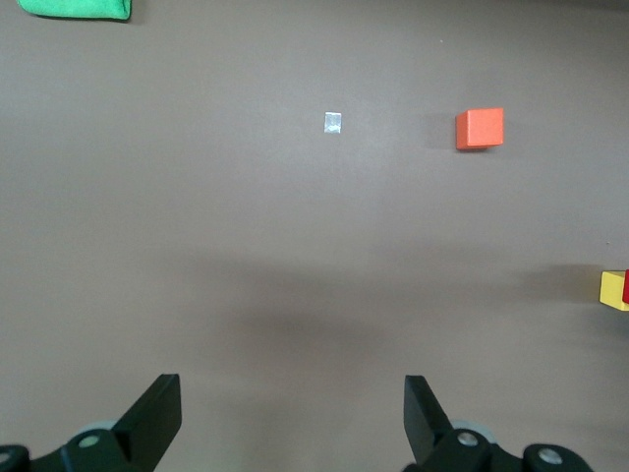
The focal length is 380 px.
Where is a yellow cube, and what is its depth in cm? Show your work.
Pixel: (613, 288)
Edges: (614, 271), (614, 307)
Span in the image = 307 - 271 = 36 px
Physical span ≈ 5.3 cm
Depth = focal length · physical span / span in the image = 380 · 5.3 / 36 = 55.9 cm
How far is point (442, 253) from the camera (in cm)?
59.4
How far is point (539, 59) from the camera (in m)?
0.551
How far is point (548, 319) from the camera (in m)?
0.604
